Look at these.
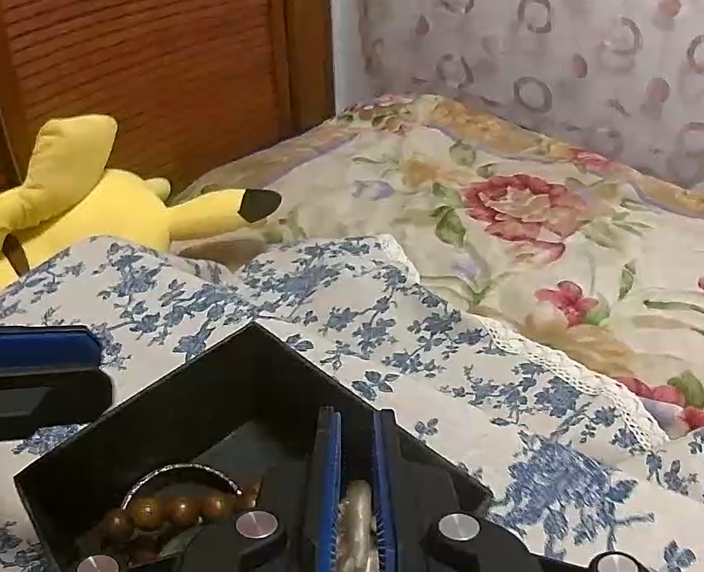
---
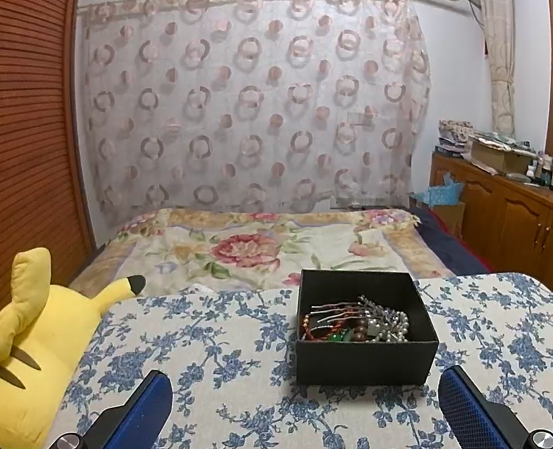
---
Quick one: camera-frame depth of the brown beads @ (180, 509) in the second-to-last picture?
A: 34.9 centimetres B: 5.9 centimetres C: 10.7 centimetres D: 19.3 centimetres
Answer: D
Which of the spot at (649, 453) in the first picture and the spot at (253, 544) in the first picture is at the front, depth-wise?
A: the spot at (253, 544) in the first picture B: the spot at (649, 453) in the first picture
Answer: A
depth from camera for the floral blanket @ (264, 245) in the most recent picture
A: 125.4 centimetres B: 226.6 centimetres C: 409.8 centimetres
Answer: A
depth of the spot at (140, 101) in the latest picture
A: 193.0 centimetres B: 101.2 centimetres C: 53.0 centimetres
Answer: A
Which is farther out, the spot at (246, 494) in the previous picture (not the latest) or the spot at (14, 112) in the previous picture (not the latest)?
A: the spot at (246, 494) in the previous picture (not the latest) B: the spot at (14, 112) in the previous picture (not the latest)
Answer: B
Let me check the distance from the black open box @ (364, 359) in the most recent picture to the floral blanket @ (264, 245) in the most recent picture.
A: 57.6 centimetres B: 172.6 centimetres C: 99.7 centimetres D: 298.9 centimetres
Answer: C
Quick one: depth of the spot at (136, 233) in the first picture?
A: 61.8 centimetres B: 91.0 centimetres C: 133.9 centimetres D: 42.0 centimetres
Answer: A
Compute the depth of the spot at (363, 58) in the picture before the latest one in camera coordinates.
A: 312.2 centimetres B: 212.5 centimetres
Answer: B
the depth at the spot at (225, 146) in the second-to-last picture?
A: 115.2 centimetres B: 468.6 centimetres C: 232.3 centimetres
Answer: A
